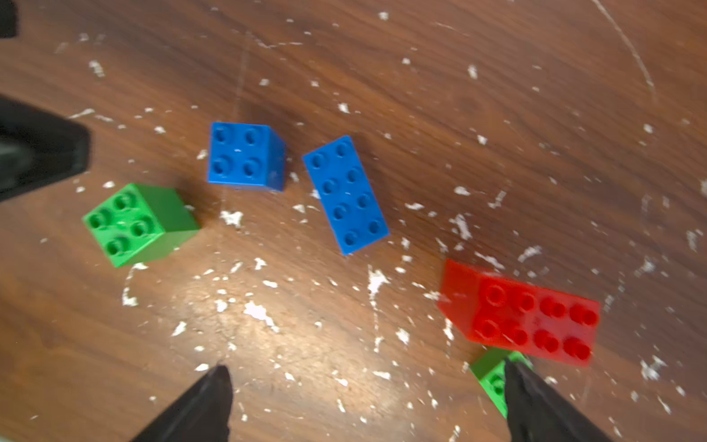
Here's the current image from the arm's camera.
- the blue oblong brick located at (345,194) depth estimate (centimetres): 18.8
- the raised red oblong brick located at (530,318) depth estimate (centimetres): 14.9
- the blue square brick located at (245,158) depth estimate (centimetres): 16.9
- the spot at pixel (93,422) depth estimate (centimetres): 20.7
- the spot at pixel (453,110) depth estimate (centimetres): 20.8
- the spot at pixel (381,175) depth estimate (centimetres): 20.8
